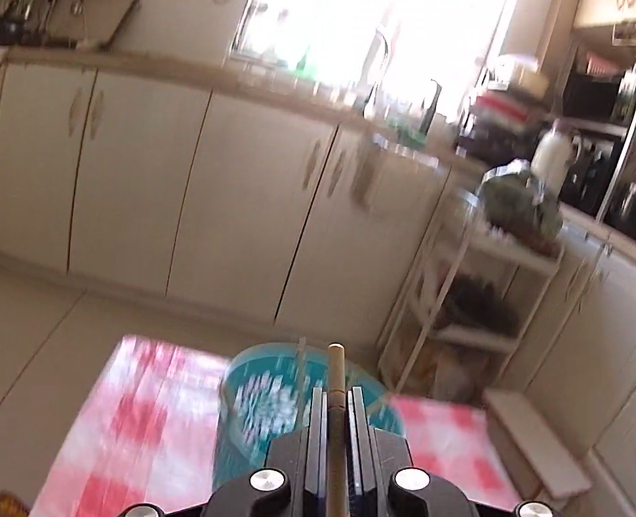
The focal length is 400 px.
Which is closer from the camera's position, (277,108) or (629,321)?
(629,321)

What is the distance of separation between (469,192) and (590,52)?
1201 mm

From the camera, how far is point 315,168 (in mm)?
1161

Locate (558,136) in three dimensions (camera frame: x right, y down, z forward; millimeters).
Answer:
(850, -460, 1219)

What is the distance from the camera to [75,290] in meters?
1.24

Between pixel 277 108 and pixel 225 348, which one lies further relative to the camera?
pixel 225 348

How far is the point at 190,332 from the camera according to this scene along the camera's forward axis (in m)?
1.26

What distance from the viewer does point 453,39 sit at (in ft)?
5.23

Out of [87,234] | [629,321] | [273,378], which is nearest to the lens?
[273,378]

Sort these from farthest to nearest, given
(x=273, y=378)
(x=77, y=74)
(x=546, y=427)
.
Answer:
(x=77, y=74) → (x=546, y=427) → (x=273, y=378)

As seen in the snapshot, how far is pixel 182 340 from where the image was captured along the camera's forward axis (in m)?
1.21

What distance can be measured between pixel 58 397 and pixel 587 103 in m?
2.11

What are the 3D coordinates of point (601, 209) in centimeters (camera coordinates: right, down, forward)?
(97.7, -19.5, 114.7)

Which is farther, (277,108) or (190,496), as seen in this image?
(277,108)

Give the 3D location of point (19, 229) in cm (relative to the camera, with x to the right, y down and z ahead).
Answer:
(-103.1, -12.7, 111.8)

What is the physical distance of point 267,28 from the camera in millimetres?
1514

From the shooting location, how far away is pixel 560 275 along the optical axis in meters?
1.08

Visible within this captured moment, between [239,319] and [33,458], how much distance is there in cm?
80.8

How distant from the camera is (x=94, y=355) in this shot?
100.8cm

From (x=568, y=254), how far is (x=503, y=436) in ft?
1.94

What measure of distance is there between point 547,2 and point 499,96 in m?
0.80

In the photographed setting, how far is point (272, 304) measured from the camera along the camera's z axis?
4.318 ft

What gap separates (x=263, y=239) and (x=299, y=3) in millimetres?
1072
